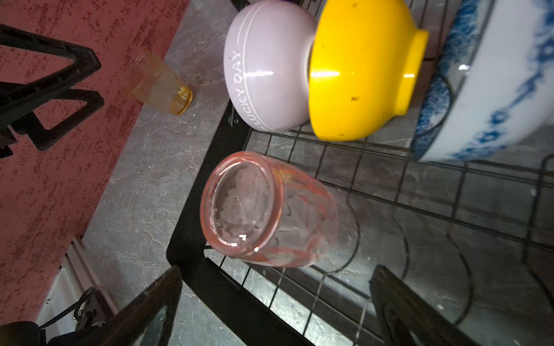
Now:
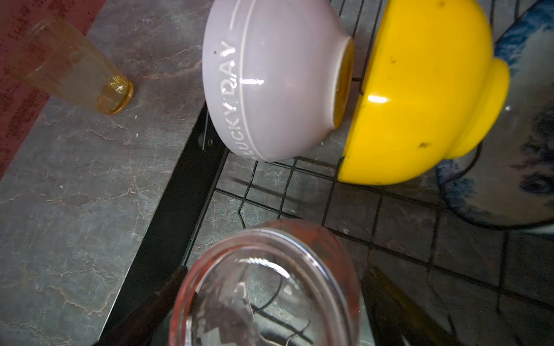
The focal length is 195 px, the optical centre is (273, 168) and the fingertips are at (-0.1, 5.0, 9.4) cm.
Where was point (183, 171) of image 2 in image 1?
[217, 143]
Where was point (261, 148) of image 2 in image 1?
[264, 118]
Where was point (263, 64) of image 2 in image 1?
[258, 61]
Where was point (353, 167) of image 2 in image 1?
[316, 122]
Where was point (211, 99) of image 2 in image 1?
[229, 87]
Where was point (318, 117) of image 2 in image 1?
[299, 94]
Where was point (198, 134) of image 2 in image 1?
[228, 116]
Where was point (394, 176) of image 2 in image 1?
[350, 129]
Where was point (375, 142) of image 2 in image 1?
[323, 102]
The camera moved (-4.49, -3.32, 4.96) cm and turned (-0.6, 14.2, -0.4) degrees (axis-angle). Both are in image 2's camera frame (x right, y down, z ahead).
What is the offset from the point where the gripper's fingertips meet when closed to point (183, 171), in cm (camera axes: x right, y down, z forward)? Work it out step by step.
Same point in image 1: (217, 143)
Lens distortion: small, but non-square pixels can throw off triangulation
Estimated depth: about 14.7 cm
Right of the camera = (x - centre x) * depth / focal length = (183 - 273) * 14.7 / 195 = -6.8 cm
Down from the camera = (y - centre y) * depth / focal length = (171 - 168) * 14.7 / 195 = 0.2 cm
From the fingertips = (right, down, depth) - fingertips = (-6.8, 0.2, 14.7) - (-0.1, 5.0, 9.4) = (-6.7, -4.8, 5.3) cm
Is that point where the fingertips would close? no
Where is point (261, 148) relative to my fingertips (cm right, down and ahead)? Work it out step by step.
Same point in image 1: (264, 118)
Lens distortion: small
With the camera's turn undone = (264, 118) rotated by (0.6, -14.2, 0.4) degrees = (214, 113)
Shift in x = 214 - 261 = -47 px
Pixels from centre = 214 - 273 = -59 px
Depth = (focal length * move right - pixels from centre * move ahead) / shift = (195 * (-4.49) - (-59) * 4.96) / (-47) = (-875.55 - (-292.64)) / (-47) = -582.91 / (-47) = 12.4 cm
Right of the camera = (x - centre x) * depth / focal length = (261 - 273) * 12.4 / 195 = -0.8 cm
Down from the camera = (y - centre y) * depth / focal length = (148 - 168) * 12.4 / 195 = -1.3 cm
From the fingertips = (right, down, depth) - fingertips = (-0.8, -1.3, 12.4) - (-0.1, 5.0, 9.4) = (-0.7, -6.3, 3.0) cm
Is that point where the fingertips would close? no
